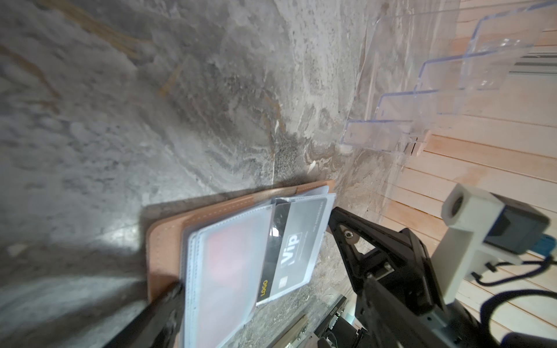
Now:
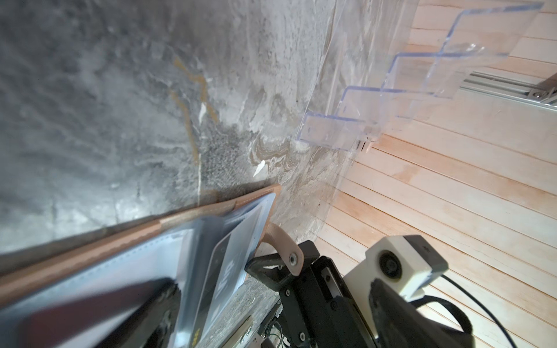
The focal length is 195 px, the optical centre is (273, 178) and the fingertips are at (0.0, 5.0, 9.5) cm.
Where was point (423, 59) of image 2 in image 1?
[452, 61]
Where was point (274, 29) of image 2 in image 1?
[320, 64]
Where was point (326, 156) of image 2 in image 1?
[370, 160]
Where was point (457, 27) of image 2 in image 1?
[479, 27]
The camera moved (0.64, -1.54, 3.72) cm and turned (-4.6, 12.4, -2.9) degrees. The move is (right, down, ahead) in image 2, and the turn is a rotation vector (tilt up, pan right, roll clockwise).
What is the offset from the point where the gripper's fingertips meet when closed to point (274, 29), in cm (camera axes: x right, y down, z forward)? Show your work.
Same point in image 1: (320, 64)
Lens distortion: small
Corrected for the turn = (320, 64) rotated by (4.6, -12.4, 2.9) degrees = (284, 48)
Parallax in y = 48 − 29 = 19 px
Pixels from centre = 48 − 178 = -130 px
Depth = (focal length × move down − pixels from centre × move ahead) / parallax = (195 × (-1.54) − (-130) × 3.72) / 19 = (-300.3 − (-483.6)) / 19 = 183.3 / 19 = 9.6 cm
Right of the camera ≈ 0.1 cm
Down from the camera ≈ -6.8 cm
From the fingertips = (right, down, depth) − fingertips = (0.1, -6.8, 9.6) − (0.0, 5.0, 9.5) = (0.1, -11.8, 0.1) cm
Between the fingers? no
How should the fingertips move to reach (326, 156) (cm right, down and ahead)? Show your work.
Same point in image 1: (370, 160)
Lens distortion: small
Corrected for the turn = (370, 160) rotated by (4.6, -12.4, 2.9) degrees = (324, 150)
Parallax in y = 150 − 156 = -6 px, too small to triangulate
Estimated depth ≈ 28.1 cm
Right of the camera ≈ 7.6 cm
Down from the camera ≈ -2.9 cm
From the fingertips = (right, down, depth) − fingertips = (7.6, -2.9, 28.1) − (0.0, 5.0, 9.5) = (7.6, -7.9, 18.6) cm
Between the fingers? no
